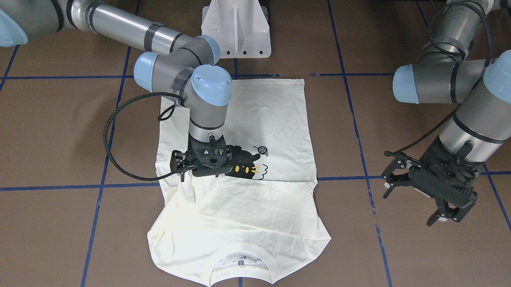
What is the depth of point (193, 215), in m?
0.782
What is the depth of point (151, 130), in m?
0.890
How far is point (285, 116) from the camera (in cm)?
93.0
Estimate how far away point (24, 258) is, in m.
0.721
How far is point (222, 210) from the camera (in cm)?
78.8
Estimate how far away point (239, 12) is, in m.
0.930
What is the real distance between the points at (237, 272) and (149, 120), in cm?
54.3
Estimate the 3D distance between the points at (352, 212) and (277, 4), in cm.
88.9
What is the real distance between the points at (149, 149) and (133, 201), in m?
0.165
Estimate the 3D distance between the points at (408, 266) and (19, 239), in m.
1.055
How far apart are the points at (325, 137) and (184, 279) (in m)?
0.594
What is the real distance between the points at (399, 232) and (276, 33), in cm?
82.7
